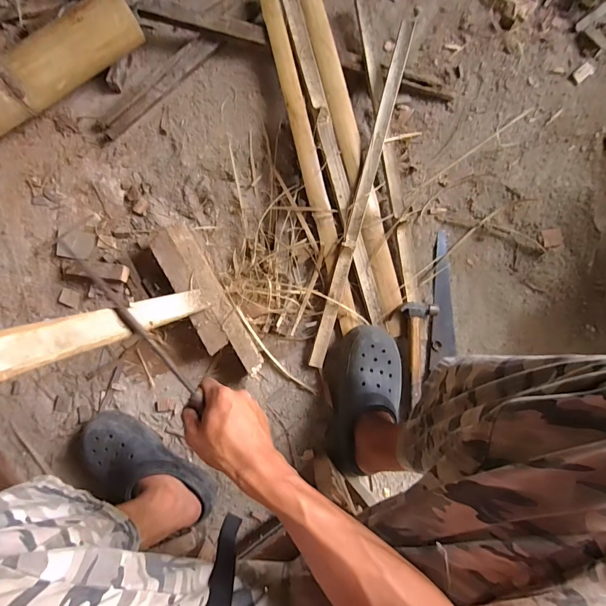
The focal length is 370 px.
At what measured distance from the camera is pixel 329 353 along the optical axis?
0.728 m

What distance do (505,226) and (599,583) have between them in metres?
0.657

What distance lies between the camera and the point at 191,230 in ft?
2.429

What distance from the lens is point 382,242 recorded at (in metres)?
0.727

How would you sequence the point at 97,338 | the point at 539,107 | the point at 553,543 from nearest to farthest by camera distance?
the point at 553,543 < the point at 97,338 < the point at 539,107

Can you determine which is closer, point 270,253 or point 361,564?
point 361,564

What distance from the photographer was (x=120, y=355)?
0.705 m

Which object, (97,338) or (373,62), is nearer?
(97,338)

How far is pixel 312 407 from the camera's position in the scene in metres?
0.724

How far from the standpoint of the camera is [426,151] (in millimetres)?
778

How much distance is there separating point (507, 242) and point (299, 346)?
0.485 meters

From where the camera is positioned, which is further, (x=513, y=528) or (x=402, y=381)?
(x=402, y=381)

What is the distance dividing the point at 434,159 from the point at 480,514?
0.672 metres

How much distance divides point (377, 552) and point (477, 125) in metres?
0.807

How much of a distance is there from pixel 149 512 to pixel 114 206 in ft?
1.831

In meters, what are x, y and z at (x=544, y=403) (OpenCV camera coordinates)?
(0.206, 0.086, 0.317)

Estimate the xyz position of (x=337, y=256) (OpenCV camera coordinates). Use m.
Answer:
(0.066, -0.090, 0.717)

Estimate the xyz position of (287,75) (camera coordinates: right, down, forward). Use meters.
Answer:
(-0.030, -0.431, 0.707)

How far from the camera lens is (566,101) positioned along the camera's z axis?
2.611ft

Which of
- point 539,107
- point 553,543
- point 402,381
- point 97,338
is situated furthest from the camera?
point 539,107

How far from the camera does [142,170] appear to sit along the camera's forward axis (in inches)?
28.79

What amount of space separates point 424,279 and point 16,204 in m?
0.810

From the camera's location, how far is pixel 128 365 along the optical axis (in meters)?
0.698
